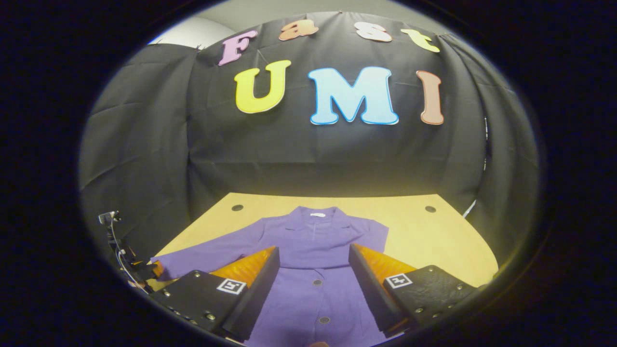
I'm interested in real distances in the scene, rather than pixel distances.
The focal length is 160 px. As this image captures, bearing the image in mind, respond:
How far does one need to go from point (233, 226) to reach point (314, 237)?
0.29m

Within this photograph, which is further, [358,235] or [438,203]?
[438,203]

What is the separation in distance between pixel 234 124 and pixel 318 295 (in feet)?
2.69

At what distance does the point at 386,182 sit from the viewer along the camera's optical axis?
648 mm

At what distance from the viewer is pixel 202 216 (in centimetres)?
53.4

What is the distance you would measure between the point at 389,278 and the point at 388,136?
632mm

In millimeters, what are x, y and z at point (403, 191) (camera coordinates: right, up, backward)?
(456, -75, -648)

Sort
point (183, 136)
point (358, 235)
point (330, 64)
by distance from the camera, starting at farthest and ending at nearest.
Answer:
point (183, 136)
point (330, 64)
point (358, 235)

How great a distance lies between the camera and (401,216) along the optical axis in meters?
0.49

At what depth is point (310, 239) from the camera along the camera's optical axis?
400mm

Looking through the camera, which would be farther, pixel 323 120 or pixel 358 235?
pixel 323 120

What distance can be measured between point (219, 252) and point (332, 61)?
2.947ft

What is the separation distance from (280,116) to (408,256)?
0.74 meters

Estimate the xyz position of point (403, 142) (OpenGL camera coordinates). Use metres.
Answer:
(0.406, 0.171, -0.563)

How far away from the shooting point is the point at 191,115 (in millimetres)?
687

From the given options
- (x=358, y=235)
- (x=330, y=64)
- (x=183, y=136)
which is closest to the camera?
(x=358, y=235)

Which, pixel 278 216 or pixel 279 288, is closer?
pixel 279 288

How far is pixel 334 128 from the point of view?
1.972ft

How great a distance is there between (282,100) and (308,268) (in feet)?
2.29

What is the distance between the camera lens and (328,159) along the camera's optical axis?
25.75 inches

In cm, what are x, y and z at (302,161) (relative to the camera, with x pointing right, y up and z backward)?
(-2.9, 7.9, -67.8)

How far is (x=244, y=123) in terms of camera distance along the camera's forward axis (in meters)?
0.66

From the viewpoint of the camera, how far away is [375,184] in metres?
0.66
